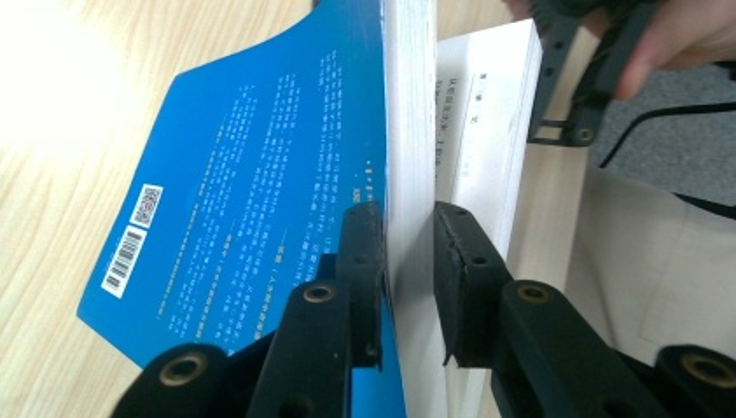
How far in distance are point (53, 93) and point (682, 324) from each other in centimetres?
53.6

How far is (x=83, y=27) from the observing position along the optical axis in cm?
31.9

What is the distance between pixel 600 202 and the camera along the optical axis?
13.23 inches

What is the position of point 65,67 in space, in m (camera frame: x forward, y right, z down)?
(0.310, -0.248, -0.116)

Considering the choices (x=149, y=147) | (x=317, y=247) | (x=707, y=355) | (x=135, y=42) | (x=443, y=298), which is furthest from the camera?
(x=135, y=42)

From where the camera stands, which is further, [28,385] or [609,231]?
[609,231]

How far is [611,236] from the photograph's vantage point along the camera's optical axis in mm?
321

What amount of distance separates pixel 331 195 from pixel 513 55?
8.7 cm

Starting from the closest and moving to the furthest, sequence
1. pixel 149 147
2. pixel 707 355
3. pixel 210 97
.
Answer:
1. pixel 707 355
2. pixel 210 97
3. pixel 149 147

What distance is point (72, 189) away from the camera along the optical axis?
283 millimetres

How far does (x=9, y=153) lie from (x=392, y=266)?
1.144 feet

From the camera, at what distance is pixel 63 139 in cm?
29.3

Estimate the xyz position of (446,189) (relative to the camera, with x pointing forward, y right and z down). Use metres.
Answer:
(0.139, 0.029, -0.007)

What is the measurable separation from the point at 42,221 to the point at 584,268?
1.398 ft

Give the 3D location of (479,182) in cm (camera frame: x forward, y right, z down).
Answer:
(13.0, 3.8, -0.9)

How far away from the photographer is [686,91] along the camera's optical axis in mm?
1037

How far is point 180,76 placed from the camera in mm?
289

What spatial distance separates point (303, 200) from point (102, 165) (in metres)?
0.212

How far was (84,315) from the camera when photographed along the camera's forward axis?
241mm

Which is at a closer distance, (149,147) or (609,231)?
(149,147)

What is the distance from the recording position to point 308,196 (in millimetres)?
167

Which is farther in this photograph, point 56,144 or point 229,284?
point 56,144

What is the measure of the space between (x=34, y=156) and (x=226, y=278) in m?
0.231
